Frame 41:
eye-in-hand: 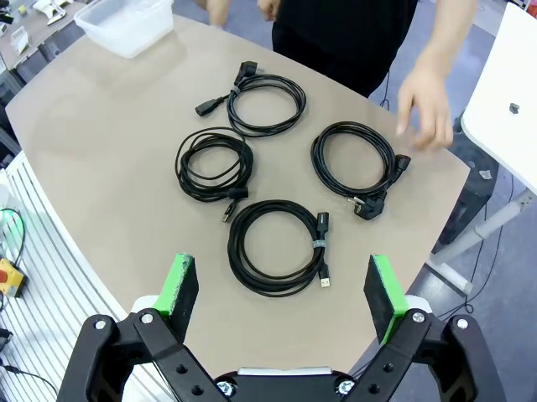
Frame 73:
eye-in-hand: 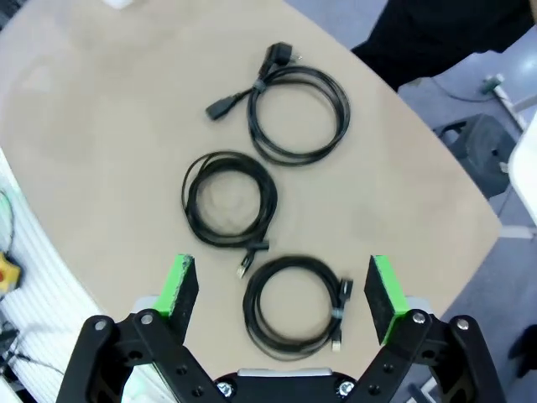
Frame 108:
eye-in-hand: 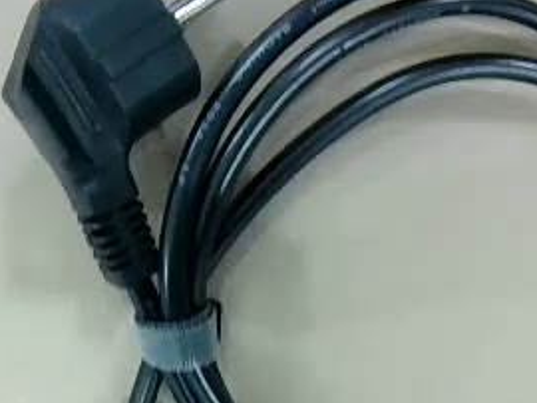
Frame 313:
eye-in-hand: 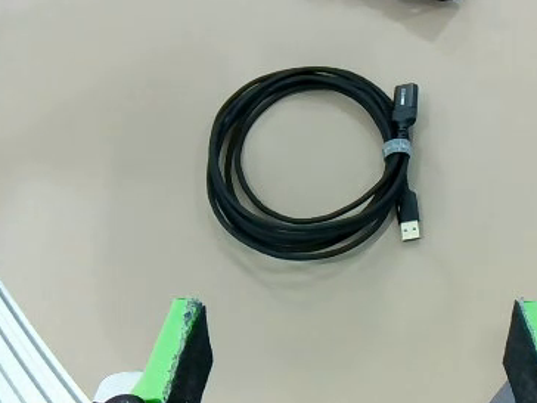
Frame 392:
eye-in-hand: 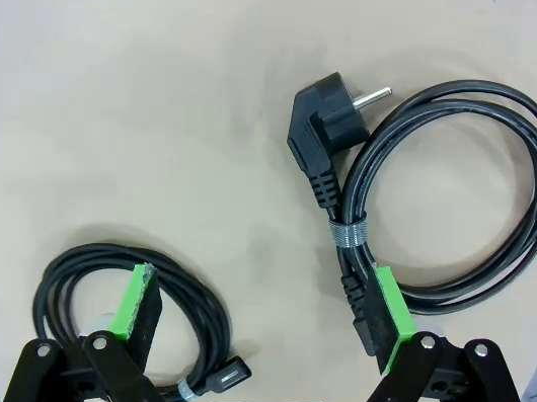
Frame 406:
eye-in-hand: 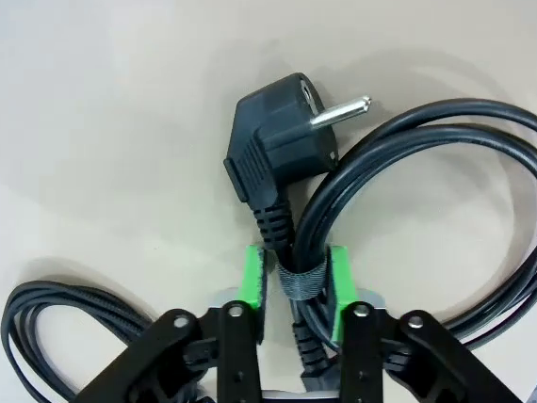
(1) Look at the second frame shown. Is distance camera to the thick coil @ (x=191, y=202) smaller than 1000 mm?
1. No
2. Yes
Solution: 2
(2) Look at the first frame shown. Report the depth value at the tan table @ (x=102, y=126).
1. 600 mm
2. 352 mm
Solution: 1
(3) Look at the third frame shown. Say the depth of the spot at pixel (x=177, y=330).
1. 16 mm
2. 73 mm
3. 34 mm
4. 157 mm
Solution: 4
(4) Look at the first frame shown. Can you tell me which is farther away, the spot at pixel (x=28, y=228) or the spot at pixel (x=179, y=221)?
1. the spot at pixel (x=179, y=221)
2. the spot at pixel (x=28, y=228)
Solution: 2
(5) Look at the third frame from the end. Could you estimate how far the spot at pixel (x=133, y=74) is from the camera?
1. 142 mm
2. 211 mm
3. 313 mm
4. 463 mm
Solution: 4
